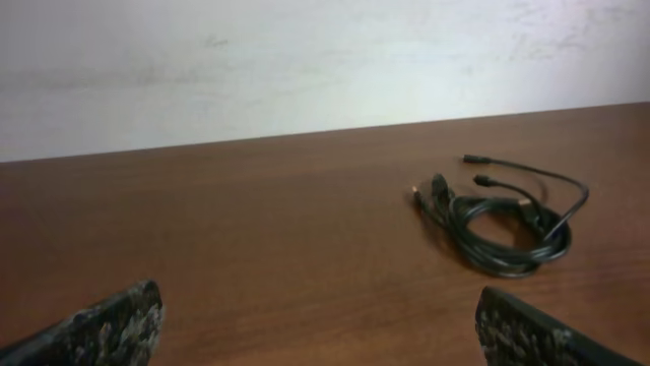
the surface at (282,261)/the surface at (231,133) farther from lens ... The surface at (231,133).
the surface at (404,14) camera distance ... 55.9 centimeters.
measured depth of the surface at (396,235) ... 37.7 centimeters.
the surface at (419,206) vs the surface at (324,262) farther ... The surface at (419,206).
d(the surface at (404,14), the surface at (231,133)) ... 37.1 centimeters.
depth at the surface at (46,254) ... 36.5 centimeters.
